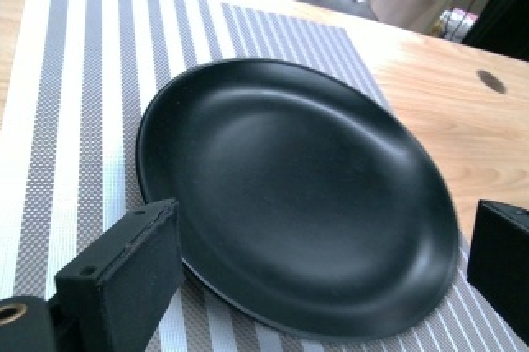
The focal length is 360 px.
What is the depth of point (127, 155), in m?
0.209
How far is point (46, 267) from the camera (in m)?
0.160
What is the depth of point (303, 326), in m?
0.166
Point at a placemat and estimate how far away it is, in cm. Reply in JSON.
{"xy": [105, 48], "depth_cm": 25.1}
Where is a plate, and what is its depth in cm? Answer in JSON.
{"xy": [299, 176], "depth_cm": 24.7}
